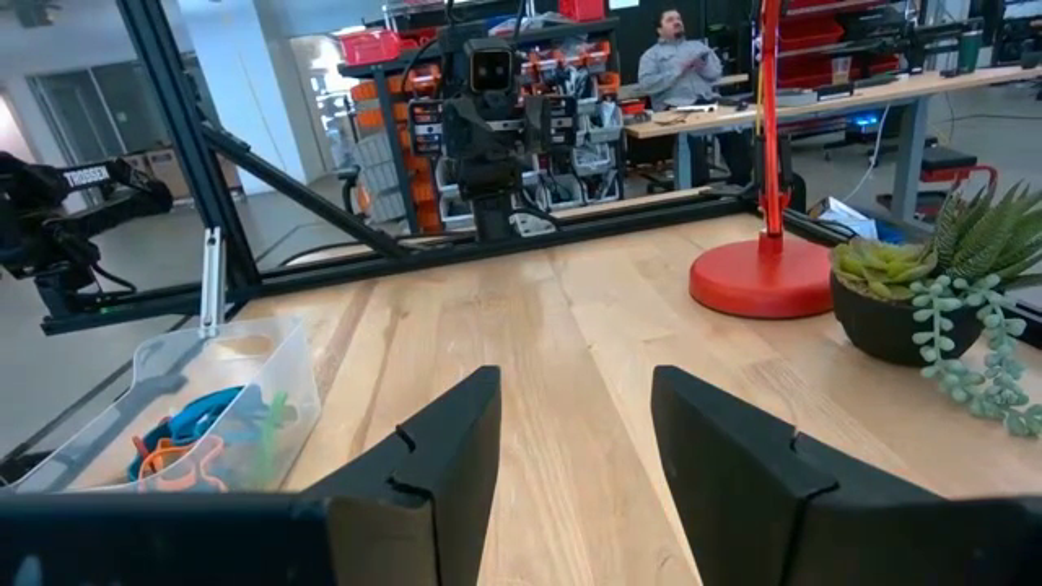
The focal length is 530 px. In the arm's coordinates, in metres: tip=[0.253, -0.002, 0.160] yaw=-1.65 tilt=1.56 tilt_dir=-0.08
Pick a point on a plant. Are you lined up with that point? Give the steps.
Plant: at (876, 267)
Spot straight below the gripper: below the image
Error right in the image ~ 0.224 m
Error up in the image ~ 0.251 m
Image right, in the arm's axes = (cos(yaw), sin(yaw)) = (cos(-1.65), sin(-1.65)) = (-0.079, -0.997)
Image up, in the arm's axes = (-sin(yaw), cos(yaw)) = (0.997, -0.079)
Move = error right * image right + error up * image up = 0.224 * (-0.079, -0.997) + 0.251 * (0.997, -0.079) = (0.233, -0.243) m
New position = tip + move = (0.253, -0.002) + (0.233, -0.243) = (0.486, -0.245) m
Distance to move = sqrt(0.233**2 + (-0.243)**2) = 0.337 m
Lined up (within 0.02 m)? 0.337 >= 0.02, so no
